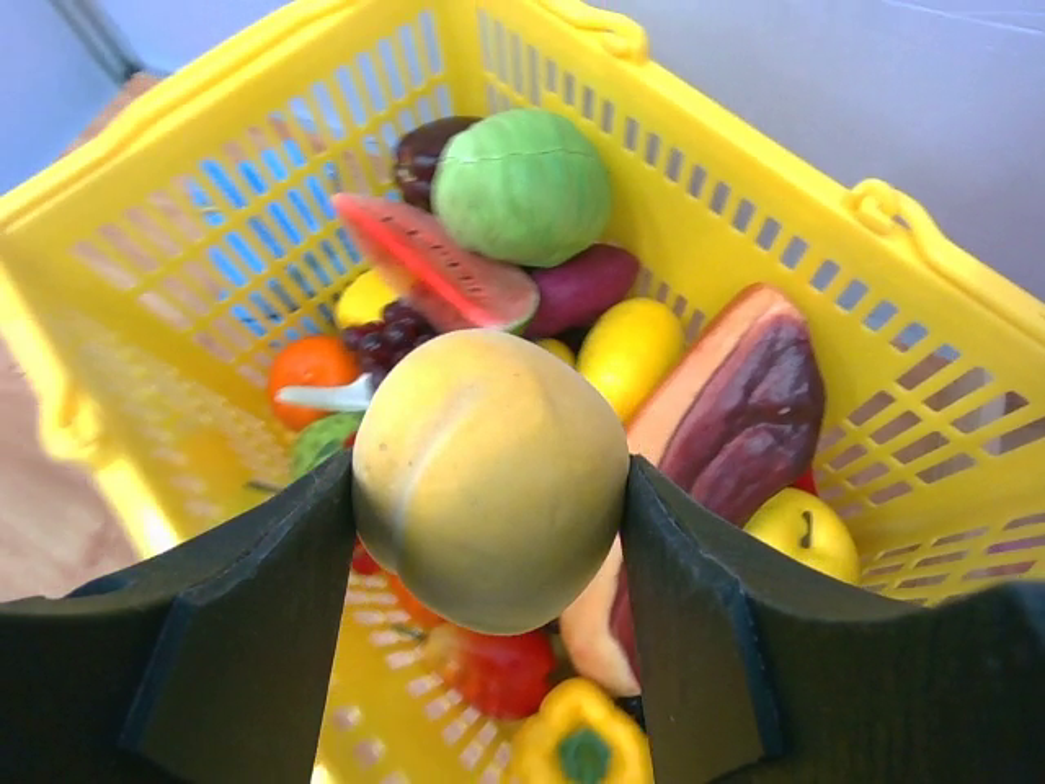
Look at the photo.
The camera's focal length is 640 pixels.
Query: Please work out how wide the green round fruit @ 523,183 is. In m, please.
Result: I'd say 0.094 m.
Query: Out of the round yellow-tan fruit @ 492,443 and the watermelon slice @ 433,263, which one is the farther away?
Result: My answer is the watermelon slice.
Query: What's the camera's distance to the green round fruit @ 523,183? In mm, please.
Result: 331 mm.
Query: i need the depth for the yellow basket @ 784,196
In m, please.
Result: The camera is 0.289 m from the yellow basket @ 784,196.
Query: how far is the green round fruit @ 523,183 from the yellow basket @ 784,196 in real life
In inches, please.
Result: Looks like 5.0 in.
